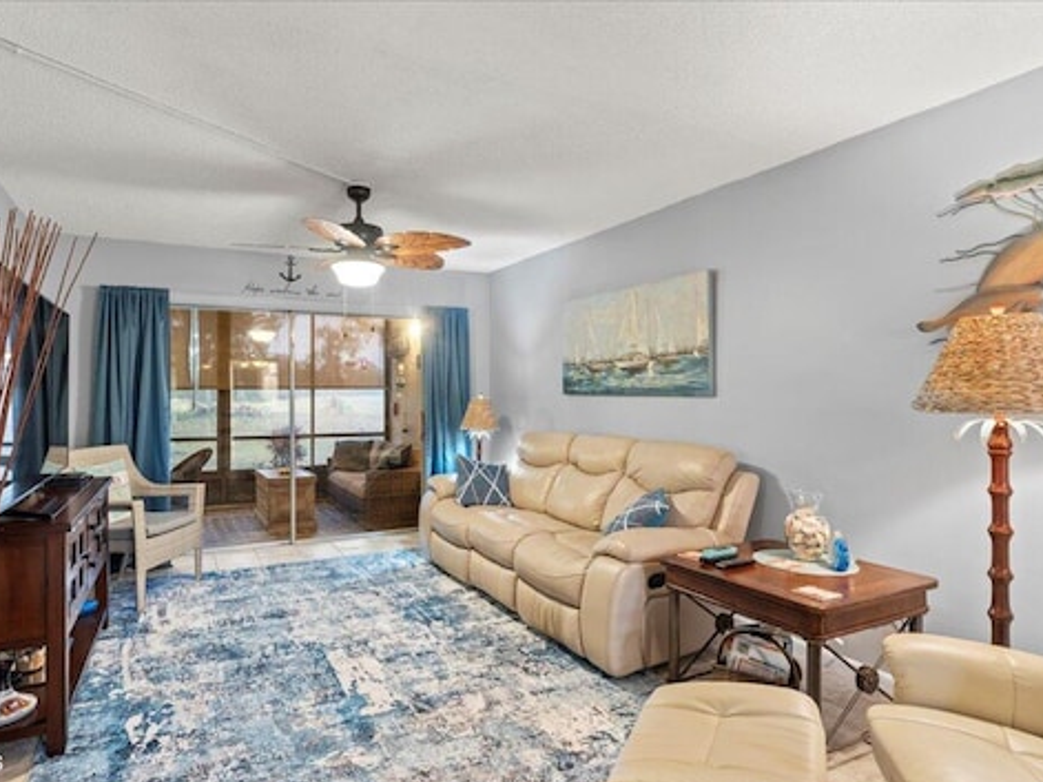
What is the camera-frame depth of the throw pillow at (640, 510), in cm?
320.1
